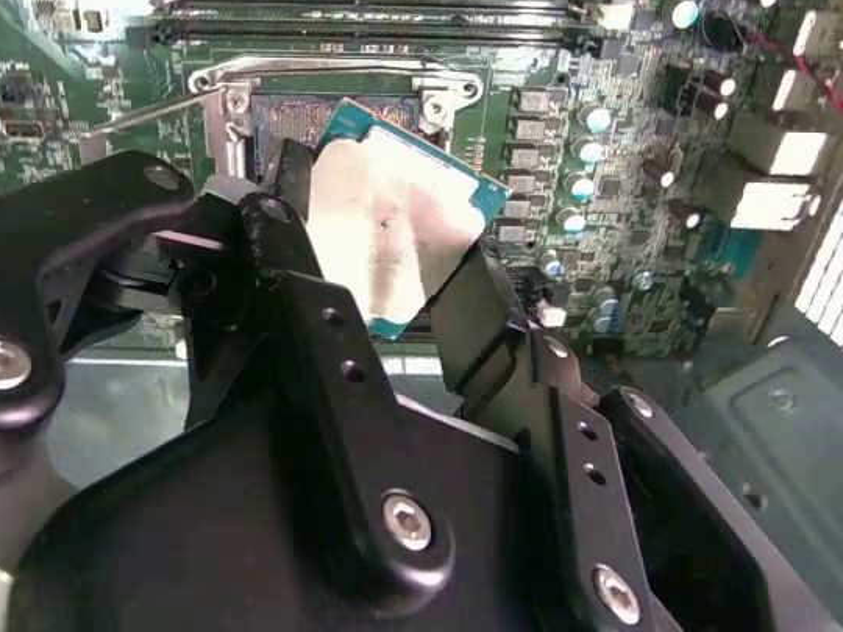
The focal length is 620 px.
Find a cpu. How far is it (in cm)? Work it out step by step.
Pixel: (392, 228)
Endpoints: (310, 179), (453, 269)
Size in pixels = sqrt((453 - 310)^2 + (269 - 179)^2) = 169 px
Actual size ≈ 4.1 cm
Distance = focal length * actual size / size in pixels = 620 * 4.1 / 169 = 15.0 cm
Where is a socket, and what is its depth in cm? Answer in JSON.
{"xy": [313, 117], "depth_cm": 22.1}
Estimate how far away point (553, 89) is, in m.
0.217
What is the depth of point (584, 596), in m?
0.064
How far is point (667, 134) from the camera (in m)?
0.226
